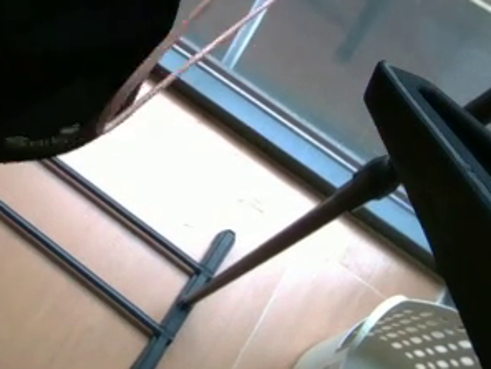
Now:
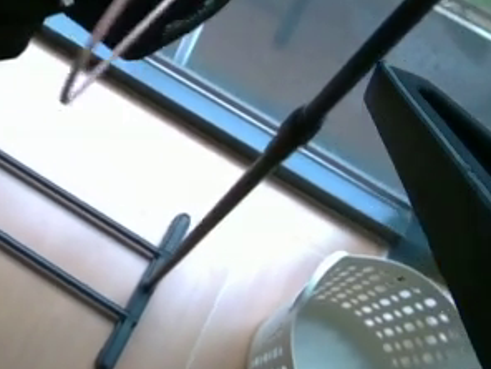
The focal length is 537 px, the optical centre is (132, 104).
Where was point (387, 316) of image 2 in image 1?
[441, 364]
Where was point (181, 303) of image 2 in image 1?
[220, 324]
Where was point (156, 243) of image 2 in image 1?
[198, 259]
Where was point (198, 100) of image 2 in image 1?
[251, 111]
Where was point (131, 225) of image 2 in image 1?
[174, 237]
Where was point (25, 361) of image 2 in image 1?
[55, 368]
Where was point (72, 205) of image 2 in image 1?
[113, 211]
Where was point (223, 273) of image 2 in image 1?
[265, 296]
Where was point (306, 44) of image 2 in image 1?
[373, 60]
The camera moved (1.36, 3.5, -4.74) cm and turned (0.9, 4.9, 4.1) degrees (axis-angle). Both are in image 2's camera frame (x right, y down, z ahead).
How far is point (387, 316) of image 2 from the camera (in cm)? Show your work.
Match in image 1: (441, 364)
Lens distortion: small
Without the rotation = (441, 364) rotated by (-0.9, -4.9, -4.1) degrees = (402, 342)
Shift in y = 342 - 316 = 26 px
Pixels from centre = 342 - 104 = 238 px
Depth = (focal length × move down - pixels from centre × move ahead) / shift = (537 × 3.5 - 238 × (-4.74)) / 26 = (1879.5 - (-1128.12)) / 26 = 3007.62 / 26 = 115.7 cm
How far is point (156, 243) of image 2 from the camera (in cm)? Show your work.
Match in image 1: (198, 259)
Lens distortion: small
Without the rotation = (198, 259) rotated by (-0.9, -4.9, -4.1) degrees = (163, 263)
Shift in y = 263 - 243 = 20 px
Pixels from centre = 263 - 104 = 159 px
Depth = (focal length × move down - pixels from centre × move ahead) / shift = (537 × 3.5 - 159 × (-4.74)) / 20 = (1879.5 - (-753.66)) / 20 = 2633.16 / 20 = 131.7 cm
